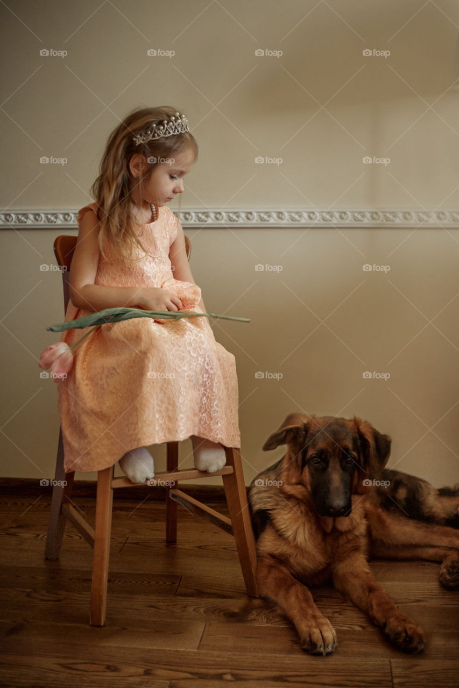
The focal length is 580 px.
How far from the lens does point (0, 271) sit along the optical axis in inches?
82.0

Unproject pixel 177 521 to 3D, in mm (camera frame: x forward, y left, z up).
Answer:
(1875, 168, -573)

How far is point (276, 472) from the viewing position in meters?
1.63

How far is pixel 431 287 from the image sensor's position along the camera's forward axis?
199 centimetres

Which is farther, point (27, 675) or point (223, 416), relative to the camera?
point (223, 416)

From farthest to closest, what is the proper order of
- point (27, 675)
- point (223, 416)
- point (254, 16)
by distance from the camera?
1. point (254, 16)
2. point (223, 416)
3. point (27, 675)

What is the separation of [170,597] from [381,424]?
3.19 feet

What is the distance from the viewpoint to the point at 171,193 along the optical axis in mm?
1470

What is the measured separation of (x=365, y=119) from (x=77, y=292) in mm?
1151

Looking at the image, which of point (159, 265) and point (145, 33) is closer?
point (159, 265)

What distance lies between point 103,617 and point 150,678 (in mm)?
225

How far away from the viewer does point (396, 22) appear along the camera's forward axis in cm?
189

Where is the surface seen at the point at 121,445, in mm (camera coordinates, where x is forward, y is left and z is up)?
(1272, 237, -222)

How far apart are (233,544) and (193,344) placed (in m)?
0.75

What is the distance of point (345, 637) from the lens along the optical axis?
4.14ft

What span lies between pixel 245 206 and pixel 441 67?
2.54ft

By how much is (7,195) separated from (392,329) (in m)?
1.42

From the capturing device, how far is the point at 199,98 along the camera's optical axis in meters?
1.95

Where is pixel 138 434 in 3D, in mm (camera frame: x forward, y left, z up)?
(1242, 194, -192)

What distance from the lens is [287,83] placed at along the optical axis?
1.93 metres

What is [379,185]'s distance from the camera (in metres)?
1.95

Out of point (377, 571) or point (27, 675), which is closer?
point (27, 675)

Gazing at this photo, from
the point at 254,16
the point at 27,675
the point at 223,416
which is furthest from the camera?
the point at 254,16
